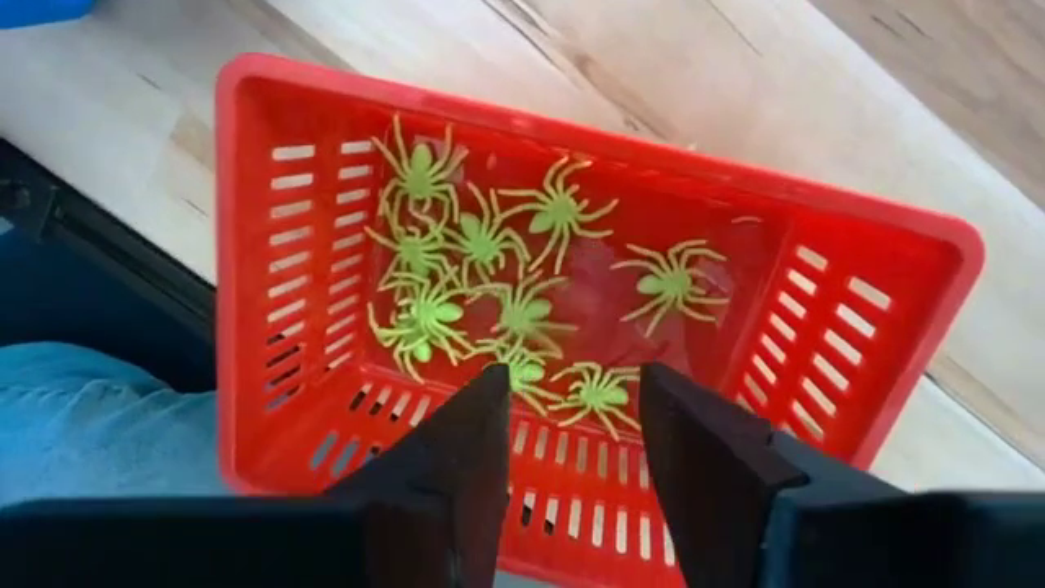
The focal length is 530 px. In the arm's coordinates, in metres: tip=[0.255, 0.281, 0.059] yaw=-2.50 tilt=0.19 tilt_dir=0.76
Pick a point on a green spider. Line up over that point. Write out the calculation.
Green spider: at (670, 285)
Spot straight below the gripper: (603, 280)
Gap right in the image ~ 0.021 m
Gap up in the image ~ -0.001 m
Image right, in the arm's axes = (cos(yaw), sin(yaw)) = (cos(-2.50), sin(-2.50)) = (-0.801, -0.598)
Image up, in the arm's axes = (-sin(yaw), cos(yaw)) = (0.598, -0.801)
Move = gap right * image right + gap up * image up = 0.021 * (-0.801, -0.598) + (-0.001) * (0.598, -0.801) = (-0.017, -0.012) m
New position = tip + move = (0.255, 0.281) + (-0.017, -0.012) = (0.238, 0.269) m
Distance to move = sqrt((-0.017)**2 + (-0.012)**2) = 0.021 m
Lined up already (within 0.02 m)? 0.021 >= 0.02, so no
